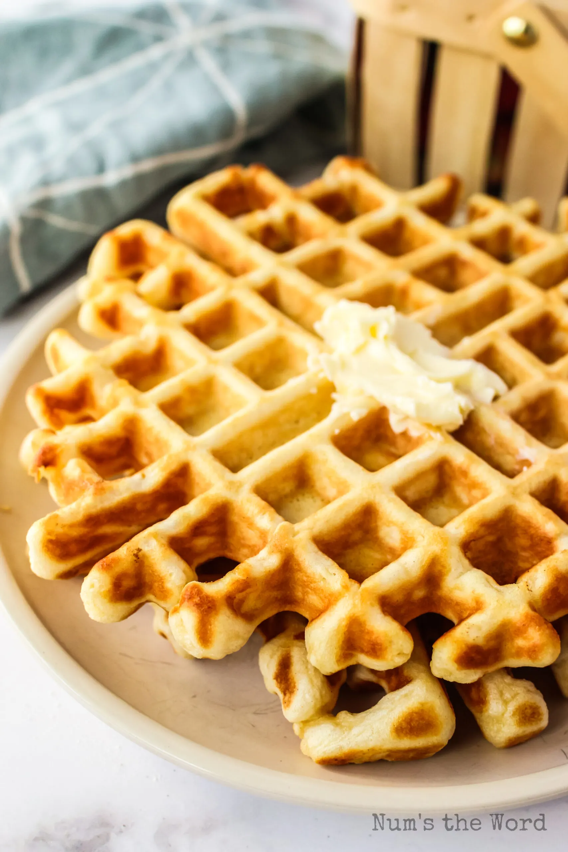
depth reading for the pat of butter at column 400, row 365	386 millimeters
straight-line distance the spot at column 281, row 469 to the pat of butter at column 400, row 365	47 millimeters
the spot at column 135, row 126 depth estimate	514 millimeters
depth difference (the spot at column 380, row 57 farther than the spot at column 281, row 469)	124 millimeters
